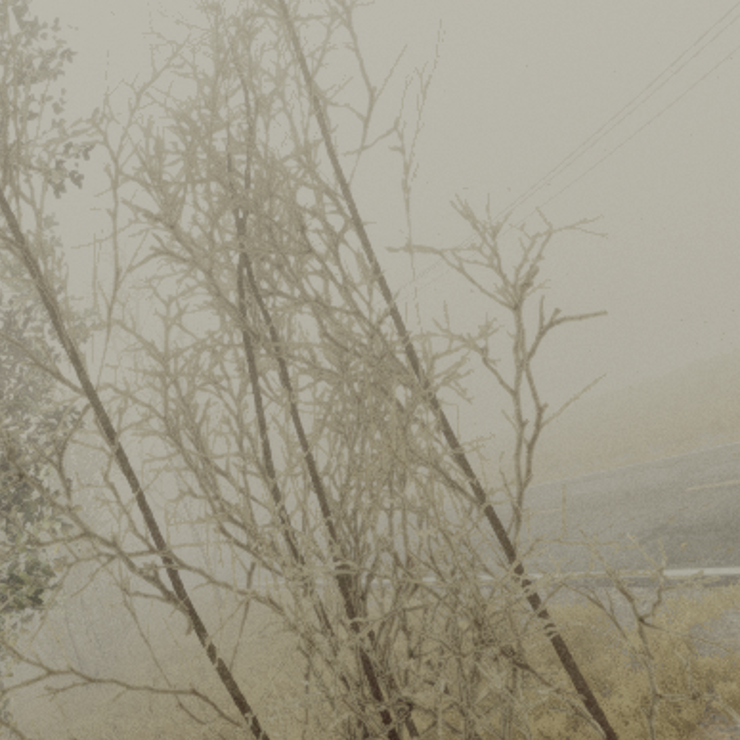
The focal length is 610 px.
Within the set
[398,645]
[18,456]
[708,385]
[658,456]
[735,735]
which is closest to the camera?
[735,735]

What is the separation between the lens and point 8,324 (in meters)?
9.42

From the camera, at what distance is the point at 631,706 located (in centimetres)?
724

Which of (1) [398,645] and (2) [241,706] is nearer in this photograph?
(2) [241,706]

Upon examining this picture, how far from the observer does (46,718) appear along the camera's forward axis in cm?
1852

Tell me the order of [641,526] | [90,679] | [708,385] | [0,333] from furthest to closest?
[708,385] → [641,526] → [0,333] → [90,679]

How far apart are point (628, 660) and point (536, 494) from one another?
1235 cm

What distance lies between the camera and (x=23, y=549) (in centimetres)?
718

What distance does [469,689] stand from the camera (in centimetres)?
546

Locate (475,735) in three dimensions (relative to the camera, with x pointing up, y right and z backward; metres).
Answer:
(-2.90, 0.77, -5.65)

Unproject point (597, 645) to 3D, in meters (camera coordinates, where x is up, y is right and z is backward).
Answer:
(-3.61, 2.95, -9.53)

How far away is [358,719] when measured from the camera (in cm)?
559

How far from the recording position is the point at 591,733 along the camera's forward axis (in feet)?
24.6

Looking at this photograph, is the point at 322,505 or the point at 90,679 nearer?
the point at 90,679

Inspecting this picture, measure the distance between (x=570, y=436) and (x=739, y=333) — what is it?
1253 inches

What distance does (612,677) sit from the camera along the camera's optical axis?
8.43m

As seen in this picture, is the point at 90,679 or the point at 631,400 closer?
the point at 90,679

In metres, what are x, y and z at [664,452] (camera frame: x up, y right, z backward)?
(-2.17, 8.42, -20.12)

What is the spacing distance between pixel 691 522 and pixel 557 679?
5.15 m
